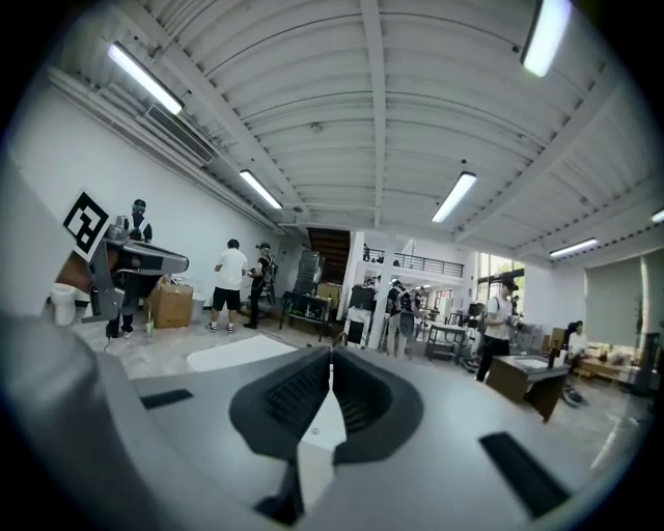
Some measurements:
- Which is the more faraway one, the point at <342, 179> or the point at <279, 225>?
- The point at <279, 225>
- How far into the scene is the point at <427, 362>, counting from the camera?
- 2.48 meters
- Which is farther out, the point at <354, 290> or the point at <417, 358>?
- The point at <354, 290>
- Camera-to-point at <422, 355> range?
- 2.83 meters
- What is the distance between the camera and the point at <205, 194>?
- 2.55 meters
